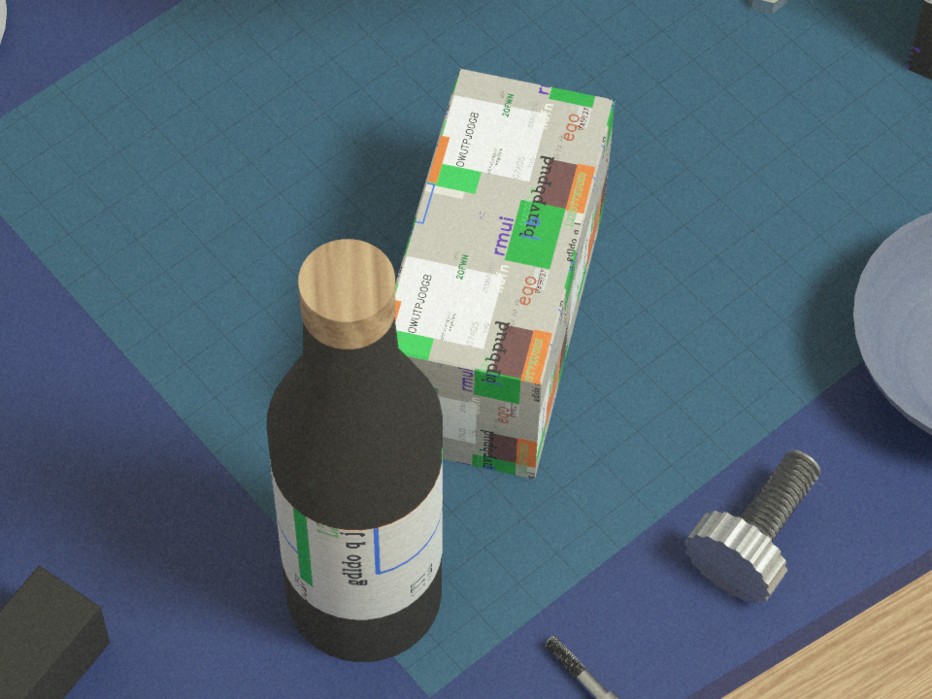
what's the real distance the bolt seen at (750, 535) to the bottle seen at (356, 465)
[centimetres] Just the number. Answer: 18.7
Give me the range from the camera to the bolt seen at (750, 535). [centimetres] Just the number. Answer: 100.1
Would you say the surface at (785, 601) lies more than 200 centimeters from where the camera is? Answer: No
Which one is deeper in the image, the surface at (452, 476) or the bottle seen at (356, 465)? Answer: surface at (452, 476)
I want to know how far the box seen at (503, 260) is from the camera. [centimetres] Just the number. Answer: 101.1
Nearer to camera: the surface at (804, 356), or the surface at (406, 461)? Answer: surface at (406, 461)
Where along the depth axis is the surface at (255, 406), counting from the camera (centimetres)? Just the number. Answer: 106.9
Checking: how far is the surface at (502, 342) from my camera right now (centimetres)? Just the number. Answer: 99.4
